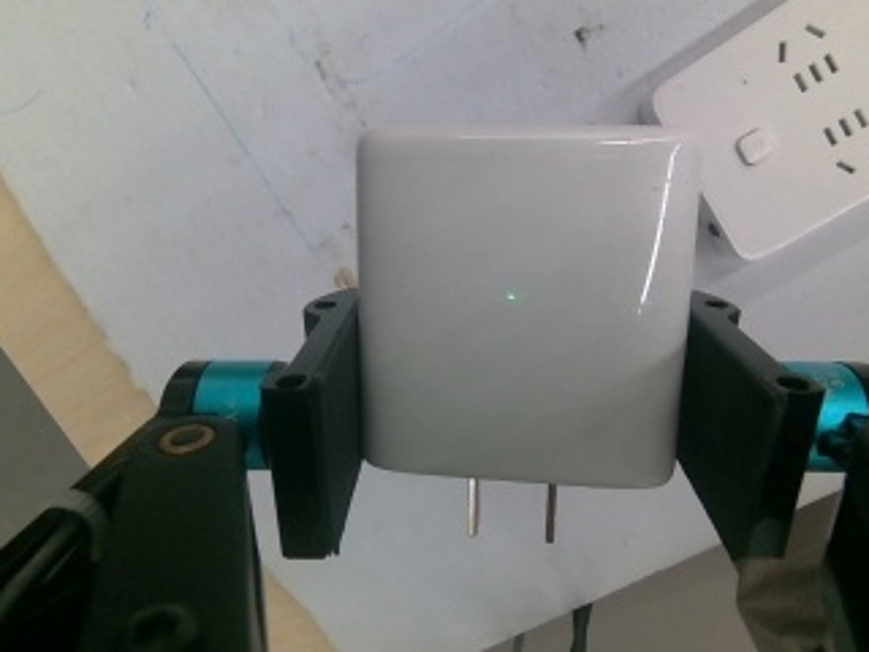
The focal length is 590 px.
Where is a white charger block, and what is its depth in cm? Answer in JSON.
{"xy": [528, 224], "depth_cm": 8.8}
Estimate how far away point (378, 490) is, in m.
0.333
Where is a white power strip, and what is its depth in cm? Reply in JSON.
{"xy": [856, 88], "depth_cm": 23.3}
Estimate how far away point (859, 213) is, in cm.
26.9
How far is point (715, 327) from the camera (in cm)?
9.0
